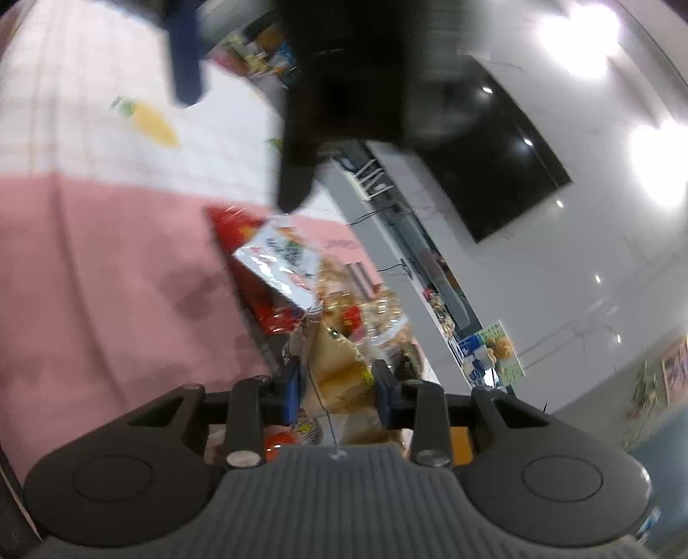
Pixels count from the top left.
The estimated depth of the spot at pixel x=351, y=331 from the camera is 0.3 m.
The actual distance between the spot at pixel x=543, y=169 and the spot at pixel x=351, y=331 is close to 1.7 m.
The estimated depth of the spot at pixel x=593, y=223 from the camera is 1.4 m.
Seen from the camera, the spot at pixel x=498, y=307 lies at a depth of 1.6 m.
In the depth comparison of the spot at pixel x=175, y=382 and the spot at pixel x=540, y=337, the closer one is the spot at pixel x=175, y=382.
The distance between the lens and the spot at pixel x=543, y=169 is 1.4 m.
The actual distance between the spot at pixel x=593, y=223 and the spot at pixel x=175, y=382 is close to 2.0 m.
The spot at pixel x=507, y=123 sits 1.4 m from the camera.
